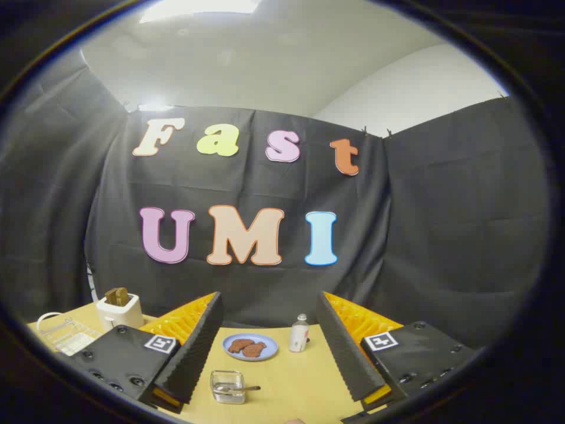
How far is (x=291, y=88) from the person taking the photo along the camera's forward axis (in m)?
1.82

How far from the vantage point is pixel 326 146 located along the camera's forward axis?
1070mm

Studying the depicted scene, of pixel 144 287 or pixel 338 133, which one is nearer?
pixel 144 287

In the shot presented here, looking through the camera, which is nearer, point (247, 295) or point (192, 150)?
point (247, 295)

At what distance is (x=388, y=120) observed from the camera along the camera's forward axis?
1.12m

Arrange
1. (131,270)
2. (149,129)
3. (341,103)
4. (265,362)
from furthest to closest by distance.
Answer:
1. (341,103)
2. (149,129)
3. (131,270)
4. (265,362)

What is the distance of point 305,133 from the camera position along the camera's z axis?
108.1 centimetres

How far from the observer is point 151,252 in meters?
0.78

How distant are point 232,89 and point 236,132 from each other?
1.40 metres

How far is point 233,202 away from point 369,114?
1411mm

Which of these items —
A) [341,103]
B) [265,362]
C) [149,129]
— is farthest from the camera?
[341,103]

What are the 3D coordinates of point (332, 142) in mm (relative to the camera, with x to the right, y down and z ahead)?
(306, -488, 1081)

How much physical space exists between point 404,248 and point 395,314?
39.2 cm

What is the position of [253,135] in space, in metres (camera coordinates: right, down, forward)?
(-0.162, -0.507, 1.027)

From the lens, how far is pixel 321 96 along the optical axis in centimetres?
194.8

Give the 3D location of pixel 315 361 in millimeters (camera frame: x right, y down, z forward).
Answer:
(119, 562, 441)

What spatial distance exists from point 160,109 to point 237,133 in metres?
0.60

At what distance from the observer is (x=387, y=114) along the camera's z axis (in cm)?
113.1

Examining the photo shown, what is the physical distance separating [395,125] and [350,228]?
926 mm

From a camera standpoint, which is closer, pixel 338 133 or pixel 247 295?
pixel 247 295

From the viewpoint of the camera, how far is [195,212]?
86.6 centimetres

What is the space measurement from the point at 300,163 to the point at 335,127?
0.43 metres

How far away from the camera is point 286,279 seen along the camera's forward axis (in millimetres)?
852
